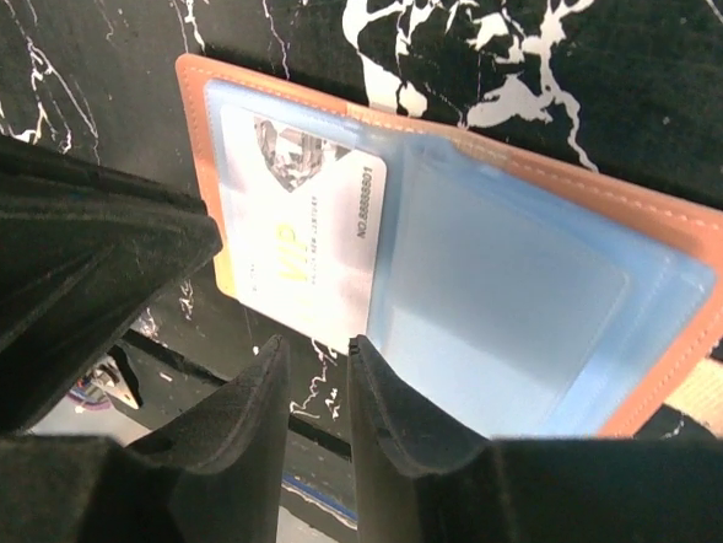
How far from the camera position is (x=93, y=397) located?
1.547ft

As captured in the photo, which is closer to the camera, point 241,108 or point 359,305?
point 241,108

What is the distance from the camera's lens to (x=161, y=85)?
173 millimetres

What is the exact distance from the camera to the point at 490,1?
0.111 meters

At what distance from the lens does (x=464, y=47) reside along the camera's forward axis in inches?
4.71

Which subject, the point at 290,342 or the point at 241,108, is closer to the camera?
the point at 241,108

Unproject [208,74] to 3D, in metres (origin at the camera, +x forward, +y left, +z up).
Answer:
(0.159, 0.047, 0.060)

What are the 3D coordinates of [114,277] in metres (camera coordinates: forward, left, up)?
(0.134, 0.064, -0.001)

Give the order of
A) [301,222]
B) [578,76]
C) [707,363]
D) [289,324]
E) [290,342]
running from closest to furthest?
[578,76]
[707,363]
[301,222]
[289,324]
[290,342]

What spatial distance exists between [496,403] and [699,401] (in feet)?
0.172

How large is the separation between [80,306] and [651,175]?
5.40 inches

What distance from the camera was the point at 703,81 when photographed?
103mm

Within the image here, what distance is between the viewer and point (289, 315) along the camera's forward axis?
20.8 cm

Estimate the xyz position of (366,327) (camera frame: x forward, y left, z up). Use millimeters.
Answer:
(187, -1, -19)

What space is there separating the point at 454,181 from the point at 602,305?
0.045 m

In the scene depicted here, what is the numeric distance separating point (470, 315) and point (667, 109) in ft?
0.227

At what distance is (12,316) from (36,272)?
0.011 metres

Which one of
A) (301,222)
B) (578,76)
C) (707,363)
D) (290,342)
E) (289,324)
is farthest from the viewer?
(290,342)

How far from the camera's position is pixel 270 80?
0.489ft

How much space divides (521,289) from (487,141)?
38mm

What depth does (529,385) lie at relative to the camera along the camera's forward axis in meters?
0.151

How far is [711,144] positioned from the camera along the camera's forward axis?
10.9 centimetres

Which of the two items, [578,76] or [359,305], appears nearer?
[578,76]
